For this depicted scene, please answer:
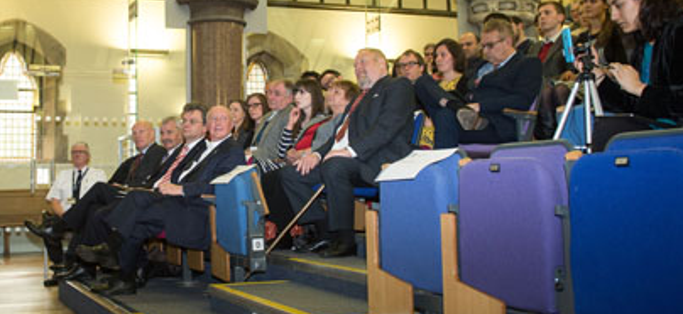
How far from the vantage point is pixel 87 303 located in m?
4.73

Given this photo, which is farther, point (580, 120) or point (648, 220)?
point (580, 120)

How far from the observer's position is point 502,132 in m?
4.41

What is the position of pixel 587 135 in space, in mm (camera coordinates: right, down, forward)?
(783, -66, 2546)

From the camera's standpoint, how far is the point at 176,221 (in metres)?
4.66

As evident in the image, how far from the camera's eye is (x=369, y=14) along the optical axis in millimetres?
9483

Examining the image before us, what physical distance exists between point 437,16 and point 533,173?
1021 cm

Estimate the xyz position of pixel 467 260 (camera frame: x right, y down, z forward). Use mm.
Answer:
(382, 318, 2388)

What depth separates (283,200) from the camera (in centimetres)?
467

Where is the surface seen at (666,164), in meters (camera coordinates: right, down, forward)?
(0.72, 0.02, 1.79)

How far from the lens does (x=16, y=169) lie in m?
8.12

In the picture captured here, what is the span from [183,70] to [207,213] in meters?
3.54

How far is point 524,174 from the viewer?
2155 millimetres

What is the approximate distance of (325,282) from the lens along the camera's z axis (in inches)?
146

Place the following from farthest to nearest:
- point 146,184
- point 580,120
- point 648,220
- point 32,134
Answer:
point 32,134
point 146,184
point 580,120
point 648,220

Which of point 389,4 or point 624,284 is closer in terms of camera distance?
point 624,284

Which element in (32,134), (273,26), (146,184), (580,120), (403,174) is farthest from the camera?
(273,26)

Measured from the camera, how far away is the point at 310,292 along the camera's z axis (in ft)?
11.8

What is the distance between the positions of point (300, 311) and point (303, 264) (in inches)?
36.2

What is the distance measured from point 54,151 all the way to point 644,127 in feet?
21.6

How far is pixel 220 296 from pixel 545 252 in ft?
6.66

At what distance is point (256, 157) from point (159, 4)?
10.3 feet

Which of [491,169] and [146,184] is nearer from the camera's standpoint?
[491,169]
